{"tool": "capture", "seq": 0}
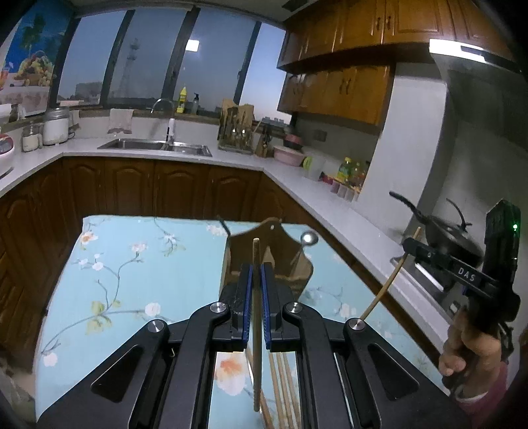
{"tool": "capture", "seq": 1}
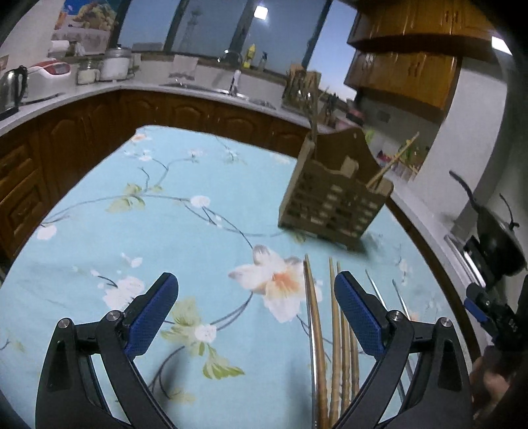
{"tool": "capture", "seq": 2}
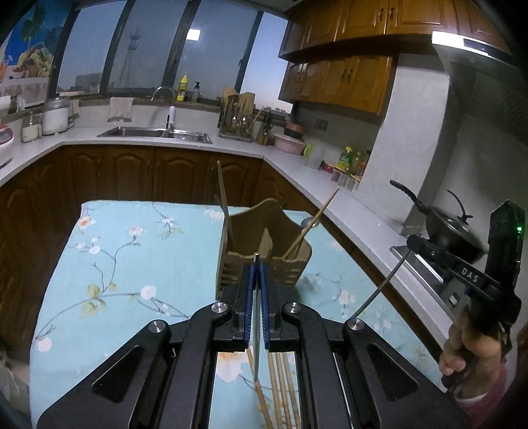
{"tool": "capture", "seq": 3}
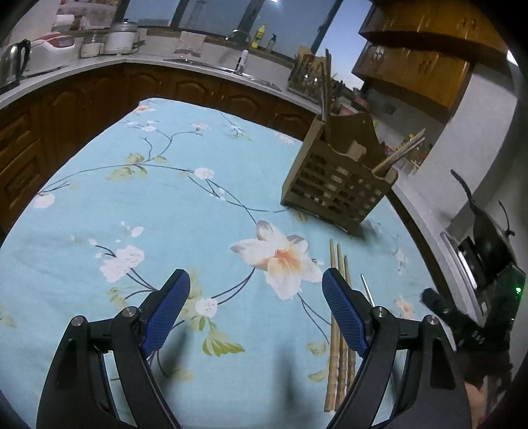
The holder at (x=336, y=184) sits 28 centimetres from the camera.
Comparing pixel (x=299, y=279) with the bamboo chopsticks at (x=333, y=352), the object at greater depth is pixel (x=299, y=279).
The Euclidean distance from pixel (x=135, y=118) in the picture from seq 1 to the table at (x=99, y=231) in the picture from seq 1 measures 127 centimetres.
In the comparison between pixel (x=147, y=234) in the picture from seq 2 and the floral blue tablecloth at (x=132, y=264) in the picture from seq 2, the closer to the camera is the floral blue tablecloth at (x=132, y=264) in the picture from seq 2.
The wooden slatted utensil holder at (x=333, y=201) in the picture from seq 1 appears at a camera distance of 28 centimetres.
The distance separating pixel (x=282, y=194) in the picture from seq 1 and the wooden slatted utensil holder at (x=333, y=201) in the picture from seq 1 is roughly 14 centimetres.
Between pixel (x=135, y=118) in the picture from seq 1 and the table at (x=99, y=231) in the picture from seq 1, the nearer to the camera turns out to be the table at (x=99, y=231) in the picture from seq 1.
